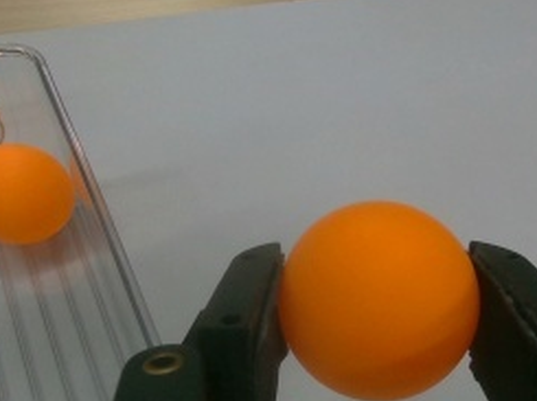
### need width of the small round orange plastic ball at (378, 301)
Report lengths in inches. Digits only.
1.4

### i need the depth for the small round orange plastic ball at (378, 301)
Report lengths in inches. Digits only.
3.1

